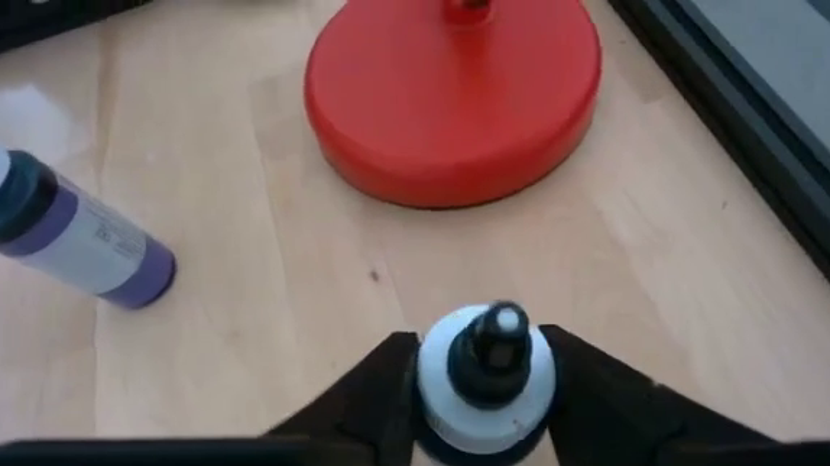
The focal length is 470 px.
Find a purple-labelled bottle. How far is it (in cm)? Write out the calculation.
Position in the image: (36, 219)
Endpoints: (41, 269), (79, 189)
Size in the image = √((79 − 41)² + (269 − 189)²) = 89 px
True size ≈ 3.4 cm
Depth = focal length × true size ÷ size in the image = 470 × 3.4 ÷ 89 = 18.0 cm
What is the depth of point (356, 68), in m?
0.252
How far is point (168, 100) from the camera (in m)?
0.307
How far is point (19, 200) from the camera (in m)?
0.158
